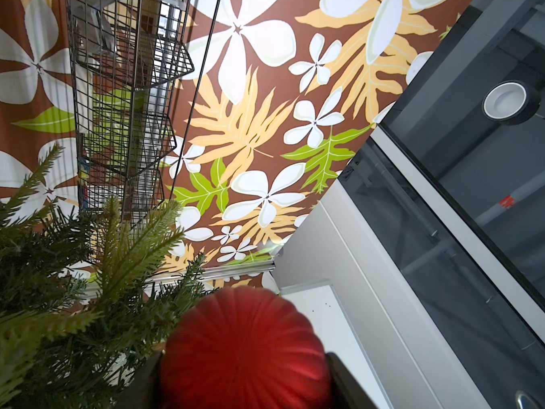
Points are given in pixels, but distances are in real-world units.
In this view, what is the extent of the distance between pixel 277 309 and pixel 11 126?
520mm

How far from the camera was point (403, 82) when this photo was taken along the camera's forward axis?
0.66m

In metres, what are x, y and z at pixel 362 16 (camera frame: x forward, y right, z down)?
(0.498, 0.151, -0.301)

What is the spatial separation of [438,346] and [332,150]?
5.340 feet

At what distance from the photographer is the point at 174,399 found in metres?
0.07

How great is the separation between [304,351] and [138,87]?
0.44 meters

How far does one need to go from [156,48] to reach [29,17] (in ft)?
0.49

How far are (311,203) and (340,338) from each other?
0.54 m

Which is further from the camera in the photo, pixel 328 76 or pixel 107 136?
pixel 328 76

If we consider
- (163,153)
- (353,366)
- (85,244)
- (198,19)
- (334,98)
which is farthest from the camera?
(353,366)

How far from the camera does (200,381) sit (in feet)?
0.22

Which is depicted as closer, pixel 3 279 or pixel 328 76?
pixel 3 279

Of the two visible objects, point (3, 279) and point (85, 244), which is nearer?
point (3, 279)

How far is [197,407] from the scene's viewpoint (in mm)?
64

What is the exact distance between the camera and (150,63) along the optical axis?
1.254ft

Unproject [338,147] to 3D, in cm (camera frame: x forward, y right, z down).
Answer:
(73.5, 16.6, -13.6)

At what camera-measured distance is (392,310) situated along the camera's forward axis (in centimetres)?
195.9

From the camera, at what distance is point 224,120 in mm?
528

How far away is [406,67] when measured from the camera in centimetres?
62.5

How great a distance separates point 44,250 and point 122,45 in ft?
0.99

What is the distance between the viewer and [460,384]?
1.66 metres

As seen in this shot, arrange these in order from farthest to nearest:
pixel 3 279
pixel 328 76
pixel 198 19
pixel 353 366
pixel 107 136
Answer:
pixel 353 366 > pixel 328 76 > pixel 107 136 > pixel 198 19 > pixel 3 279

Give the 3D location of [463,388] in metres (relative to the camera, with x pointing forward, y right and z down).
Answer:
(1.649, 1.078, 0.988)
